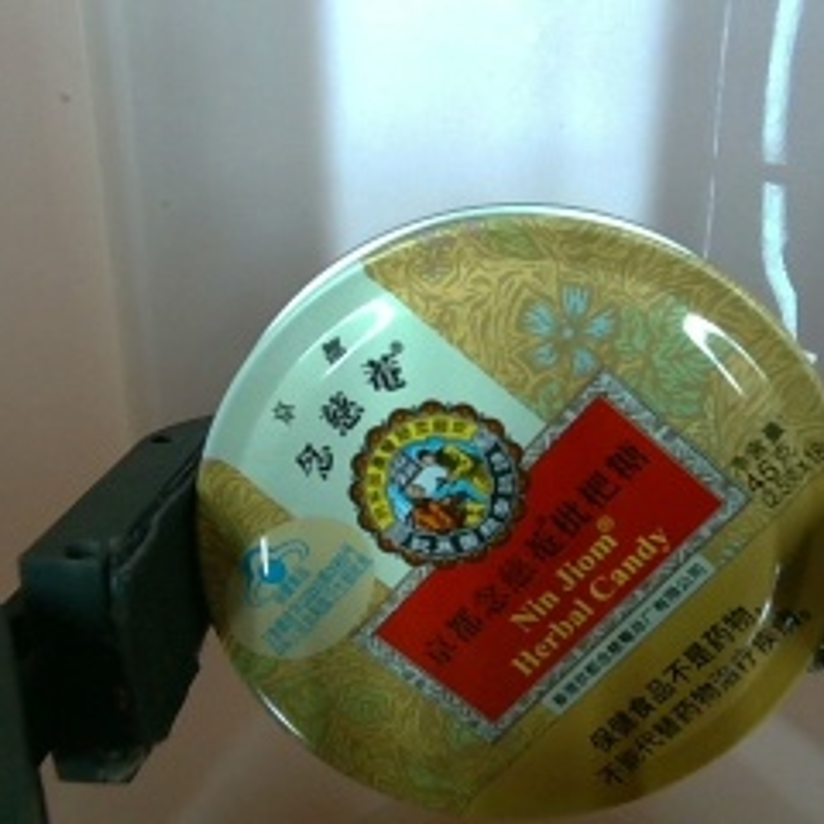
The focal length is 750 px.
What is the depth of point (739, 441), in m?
0.069
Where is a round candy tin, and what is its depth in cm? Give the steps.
Location: (523, 472)
Endpoints: (283, 317), (763, 717)
Size in pixels = √((763 − 283)² + (717 − 317)²) = 625 px
True size ≈ 6.3 cm
Depth = focal length × true size / size in pixels = 750 × 6.3 / 625 = 7.6 cm
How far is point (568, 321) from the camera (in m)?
0.066
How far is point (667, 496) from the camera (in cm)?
7.0
